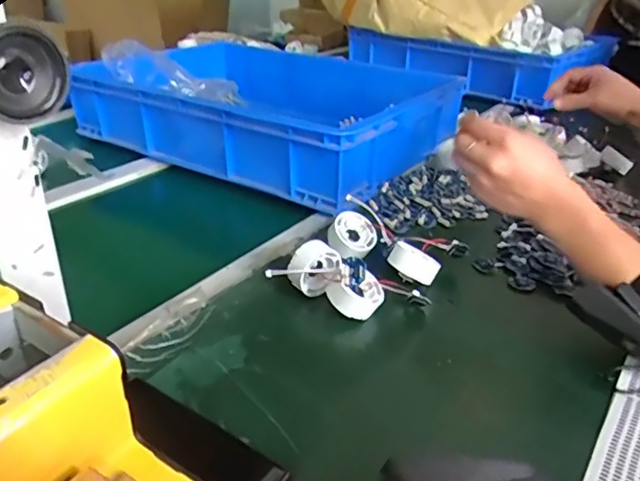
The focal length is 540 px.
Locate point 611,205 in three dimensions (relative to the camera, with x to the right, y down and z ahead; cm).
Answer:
(45.2, -5.4, 83.2)

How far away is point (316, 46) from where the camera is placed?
1.807m

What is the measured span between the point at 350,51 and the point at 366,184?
90.3 centimetres

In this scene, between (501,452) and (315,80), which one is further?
(315,80)

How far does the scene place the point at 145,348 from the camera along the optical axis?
471 mm

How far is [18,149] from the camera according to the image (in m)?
0.337

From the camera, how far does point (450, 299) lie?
1.961 ft

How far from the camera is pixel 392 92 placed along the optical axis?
103.1 centimetres

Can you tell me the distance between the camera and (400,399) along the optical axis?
0.450m

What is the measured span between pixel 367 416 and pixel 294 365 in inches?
3.27

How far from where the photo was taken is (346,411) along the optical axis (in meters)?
0.430

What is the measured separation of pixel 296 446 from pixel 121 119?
68.6 centimetres

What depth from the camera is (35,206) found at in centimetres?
35.9

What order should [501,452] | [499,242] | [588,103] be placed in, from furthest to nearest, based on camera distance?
[588,103] → [499,242] → [501,452]

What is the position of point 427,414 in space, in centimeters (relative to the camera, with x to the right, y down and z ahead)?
(8.8, 14.3, 44.1)

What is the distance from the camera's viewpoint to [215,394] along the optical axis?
0.443 meters

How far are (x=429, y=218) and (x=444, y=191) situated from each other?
0.087 meters

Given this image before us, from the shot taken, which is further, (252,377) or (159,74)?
(159,74)

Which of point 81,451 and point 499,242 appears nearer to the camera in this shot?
point 81,451

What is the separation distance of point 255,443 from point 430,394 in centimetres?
15.4

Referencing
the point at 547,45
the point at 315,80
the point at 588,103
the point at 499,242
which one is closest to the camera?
the point at 499,242

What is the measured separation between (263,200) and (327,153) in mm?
170

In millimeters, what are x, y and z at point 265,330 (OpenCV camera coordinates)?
(-51, 86, 511)
